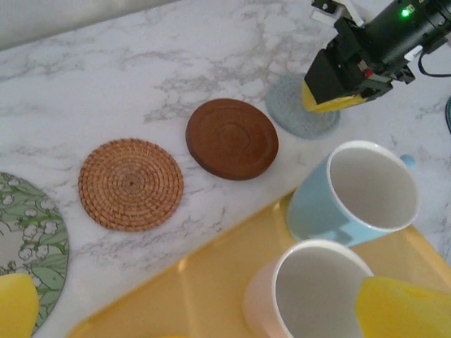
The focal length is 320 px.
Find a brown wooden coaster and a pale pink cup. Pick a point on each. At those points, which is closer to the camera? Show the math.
Brown wooden coaster: pixel (232, 138), depth ≈ 37.3 cm
Pale pink cup: pixel (315, 301), depth ≈ 27.8 cm
Depths: 27.8 < 37.3
Closer: pale pink cup
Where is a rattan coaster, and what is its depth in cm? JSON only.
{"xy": [130, 184], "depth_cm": 32.9}
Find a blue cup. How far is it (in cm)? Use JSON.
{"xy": [357, 195], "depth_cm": 31.0}
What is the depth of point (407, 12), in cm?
28.0
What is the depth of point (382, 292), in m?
0.083
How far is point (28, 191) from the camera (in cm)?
30.9
